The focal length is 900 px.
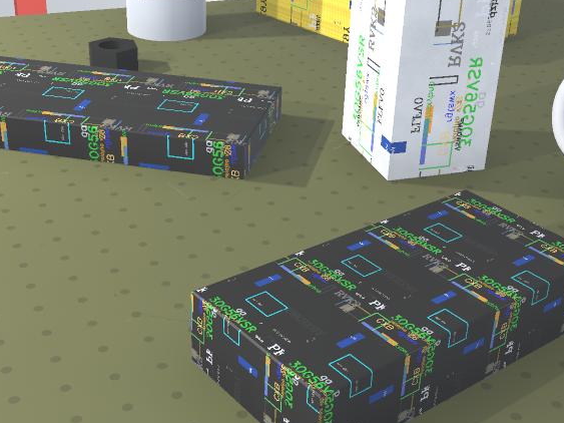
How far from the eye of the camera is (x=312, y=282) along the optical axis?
40.8cm

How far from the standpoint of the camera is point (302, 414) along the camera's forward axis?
351mm

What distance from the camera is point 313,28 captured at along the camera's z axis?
2.908 ft

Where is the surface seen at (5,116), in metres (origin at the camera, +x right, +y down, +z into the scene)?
(-0.186, -0.064, 0.603)

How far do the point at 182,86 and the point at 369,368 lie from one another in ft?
1.194

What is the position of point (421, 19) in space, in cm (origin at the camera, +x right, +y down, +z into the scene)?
(8.5, -11.7, 54.6)

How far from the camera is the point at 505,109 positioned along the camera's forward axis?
71.8 centimetres

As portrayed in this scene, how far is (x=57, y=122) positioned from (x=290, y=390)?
315mm

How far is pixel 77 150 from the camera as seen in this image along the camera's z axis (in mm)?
603

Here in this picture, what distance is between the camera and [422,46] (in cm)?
55.5

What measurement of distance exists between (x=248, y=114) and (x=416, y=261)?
0.230m

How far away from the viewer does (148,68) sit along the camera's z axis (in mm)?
774

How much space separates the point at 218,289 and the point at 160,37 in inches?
19.36

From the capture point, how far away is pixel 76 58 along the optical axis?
0.790m

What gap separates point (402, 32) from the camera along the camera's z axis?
0.546 m

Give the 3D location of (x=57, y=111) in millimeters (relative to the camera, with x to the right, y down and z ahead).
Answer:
(-153, -68, 613)
